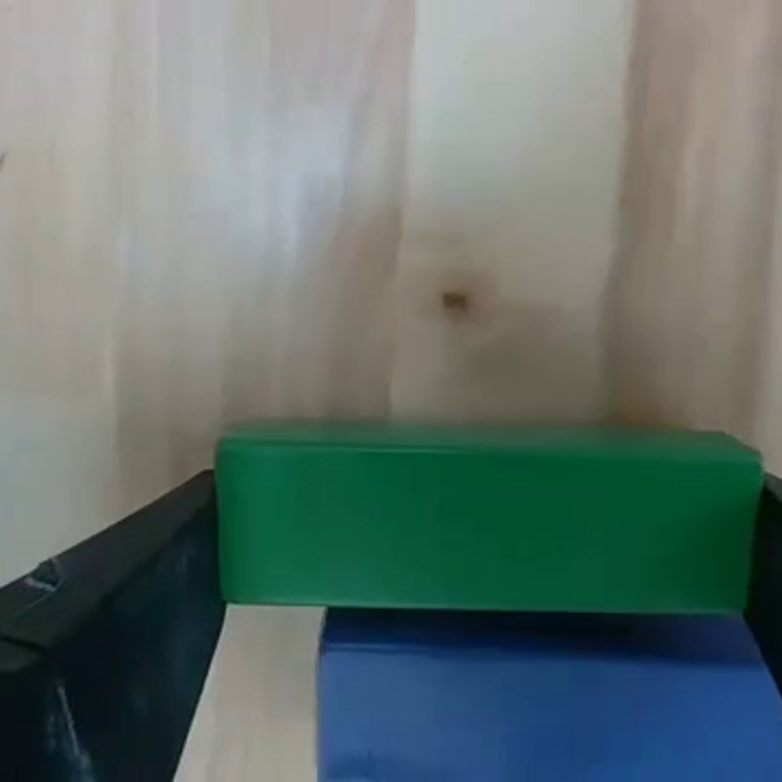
up or down in the picture so the gripper points at the blue block @ <550, 694> Move down in the image.
Where does the blue block @ <550, 694> sit laterally compared with the fingertips? Report lengths in cm. My estimate is 0.7 cm right.
I want to know the distance between the gripper fingertips and the green block @ <487, 518>. Report lengths in cm. I estimate 1.6 cm.
